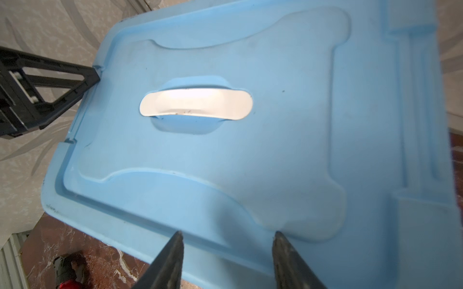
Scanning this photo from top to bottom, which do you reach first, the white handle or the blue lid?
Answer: The white handle.
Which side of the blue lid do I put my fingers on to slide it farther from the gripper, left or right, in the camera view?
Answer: Left.
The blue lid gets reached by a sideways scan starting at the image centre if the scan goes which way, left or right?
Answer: Right.
